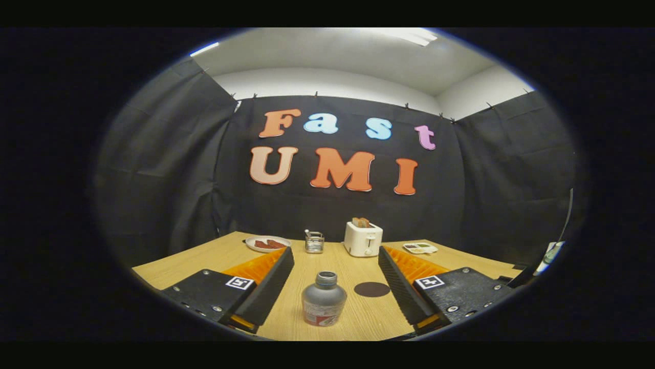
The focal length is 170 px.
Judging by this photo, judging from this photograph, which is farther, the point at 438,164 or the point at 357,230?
the point at 438,164

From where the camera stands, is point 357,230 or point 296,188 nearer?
point 357,230

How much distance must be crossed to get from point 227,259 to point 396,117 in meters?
1.38

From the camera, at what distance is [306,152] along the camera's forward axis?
3.336 ft

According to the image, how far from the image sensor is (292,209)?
99.4 cm

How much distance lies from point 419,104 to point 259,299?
7.038 ft

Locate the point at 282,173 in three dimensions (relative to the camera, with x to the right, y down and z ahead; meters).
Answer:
(-0.306, -0.124, 1.007)

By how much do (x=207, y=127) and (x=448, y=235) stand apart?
73.84 inches

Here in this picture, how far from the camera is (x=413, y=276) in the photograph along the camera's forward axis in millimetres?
84

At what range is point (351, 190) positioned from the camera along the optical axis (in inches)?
39.47

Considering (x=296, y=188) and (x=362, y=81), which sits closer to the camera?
(x=296, y=188)

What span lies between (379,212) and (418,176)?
15.19 inches

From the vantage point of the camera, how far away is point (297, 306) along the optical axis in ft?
0.94

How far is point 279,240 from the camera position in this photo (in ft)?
2.52

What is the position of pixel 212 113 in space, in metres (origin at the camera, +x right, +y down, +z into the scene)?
(-0.834, -0.623, 0.823)

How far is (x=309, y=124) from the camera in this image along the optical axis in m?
1.03

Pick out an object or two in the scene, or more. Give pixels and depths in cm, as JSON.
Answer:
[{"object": "bottle", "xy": [323, 306], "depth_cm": 19.4}, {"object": "dark coaster", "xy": [372, 289], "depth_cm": 39.5}, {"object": "toaster", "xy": [362, 238], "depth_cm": 65.6}]

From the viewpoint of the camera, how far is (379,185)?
100.4 cm
